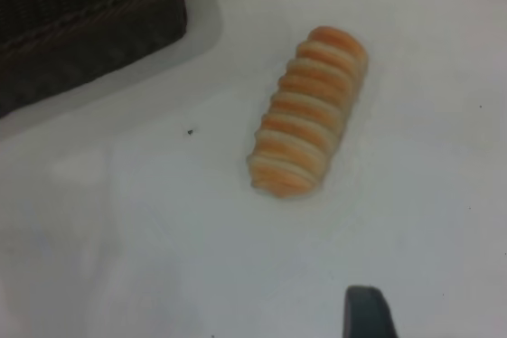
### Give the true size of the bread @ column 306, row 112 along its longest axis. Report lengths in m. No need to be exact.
I'd guess 0.14 metres.

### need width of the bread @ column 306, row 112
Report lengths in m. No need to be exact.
Approximately 0.06 metres.

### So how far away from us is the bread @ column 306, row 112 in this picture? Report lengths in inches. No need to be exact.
17 inches from the camera.

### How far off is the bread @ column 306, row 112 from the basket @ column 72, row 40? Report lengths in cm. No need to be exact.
The distance is about 19 centimetres.

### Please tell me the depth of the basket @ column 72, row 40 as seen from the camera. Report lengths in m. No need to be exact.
0.43 metres, roughly.

